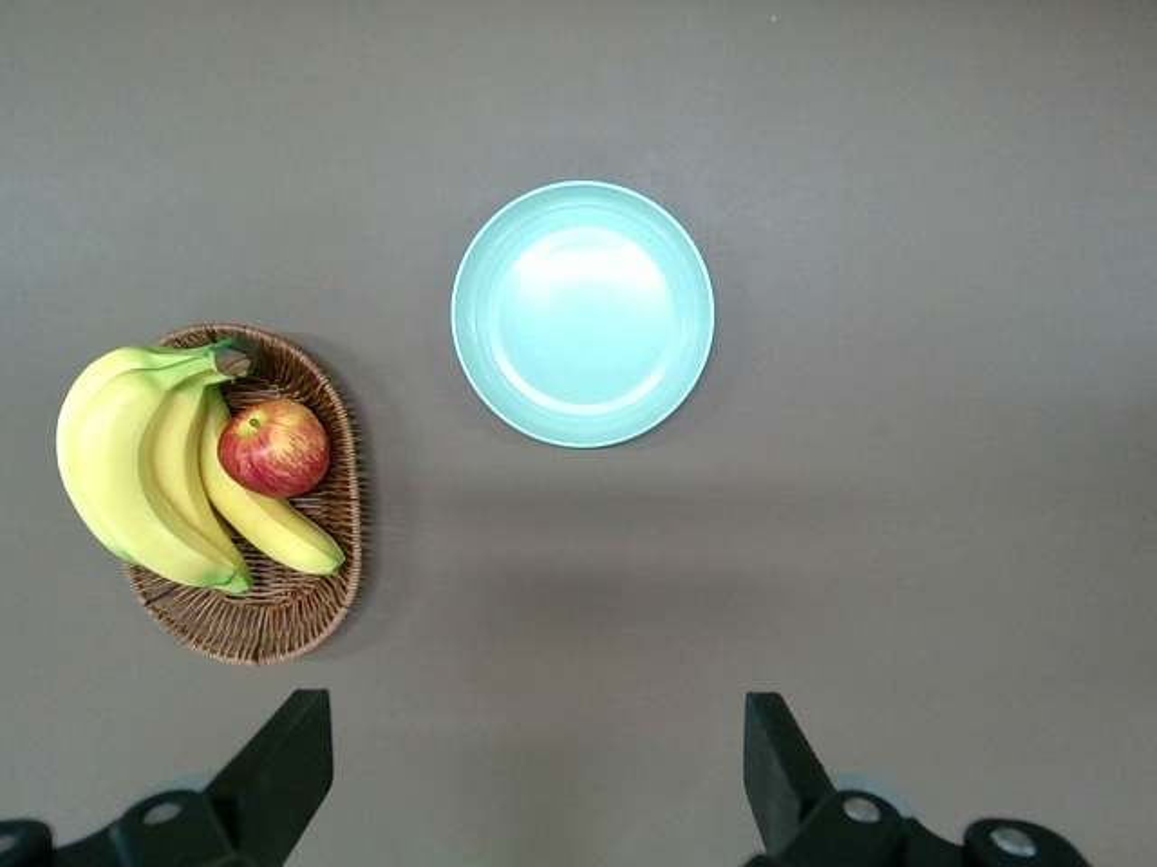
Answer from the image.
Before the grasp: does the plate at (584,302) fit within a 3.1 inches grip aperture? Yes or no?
no
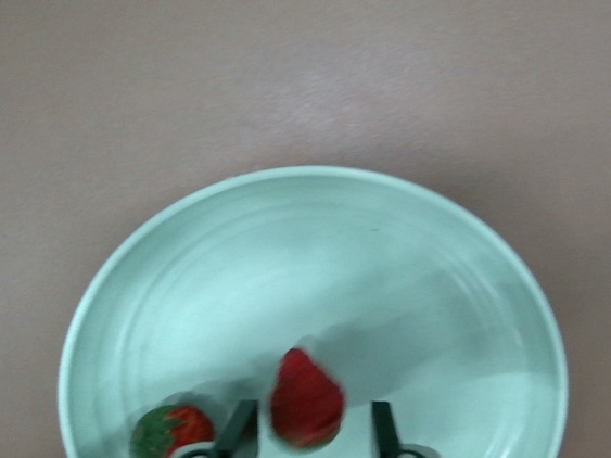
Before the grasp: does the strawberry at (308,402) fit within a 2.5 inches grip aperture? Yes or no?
yes
